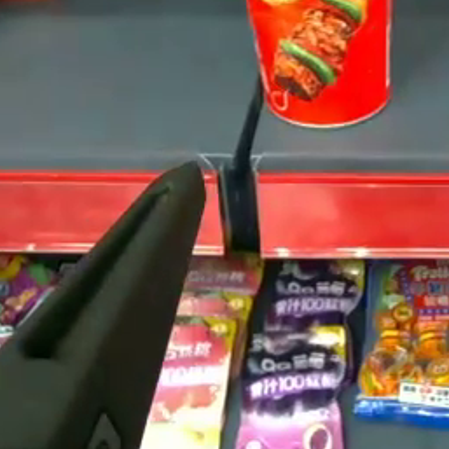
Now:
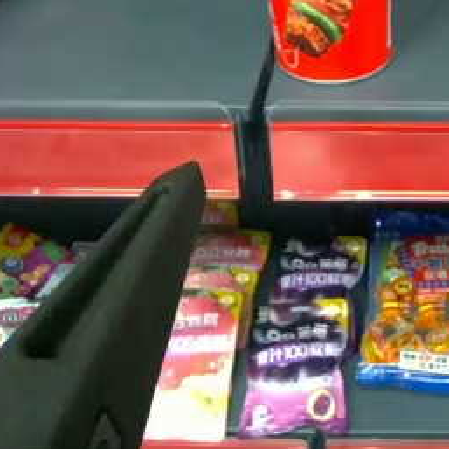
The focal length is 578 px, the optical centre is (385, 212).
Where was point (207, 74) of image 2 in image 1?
[188, 116]
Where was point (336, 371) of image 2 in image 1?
[333, 404]
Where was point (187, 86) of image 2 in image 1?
[166, 131]
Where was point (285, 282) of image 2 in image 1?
[280, 307]
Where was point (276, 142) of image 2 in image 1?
[264, 195]
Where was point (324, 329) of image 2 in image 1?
[320, 358]
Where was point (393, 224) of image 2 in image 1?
hidden
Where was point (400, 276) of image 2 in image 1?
[400, 303]
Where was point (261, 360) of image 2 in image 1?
[255, 392]
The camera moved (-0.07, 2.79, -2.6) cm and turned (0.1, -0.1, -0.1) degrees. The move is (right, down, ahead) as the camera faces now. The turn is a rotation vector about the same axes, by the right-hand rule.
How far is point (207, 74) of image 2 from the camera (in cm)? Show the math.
In image 1: (188, 116)
Lens distortion: small
Corrected for the turn = (188, 116) rotated by (-0.1, 0.1, 0.1) degrees = (189, 117)
Parallax in y = 117 - 74 = 43 px
Pixels from centre = 117 - 212 = -95 px
Depth = (focal length * move down - pixels from centre * move ahead) / parallax = (578 * 2.79 - (-95) * (-2.6)) / 43 = (1612.62 - 247) / 43 = 1365.62 / 43 = 31.8 cm
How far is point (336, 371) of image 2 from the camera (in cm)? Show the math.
In image 1: (333, 404)
Lens distortion: small
Corrected for the turn = (333, 404) rotated by (-0.1, 0.1, 0.1) degrees = (334, 405)
Parallax in y = 405 - 371 = 34 px
Pixels from centre = 405 - 212 = 193 px
Depth = (focal length * move down - pixels from centre * move ahead) / parallax = (578 * 2.79 - 193 * (-2.6)) / 34 = (1612.62 - (-501.8)) / 34 = 2114.42 / 34 = 62.2 cm
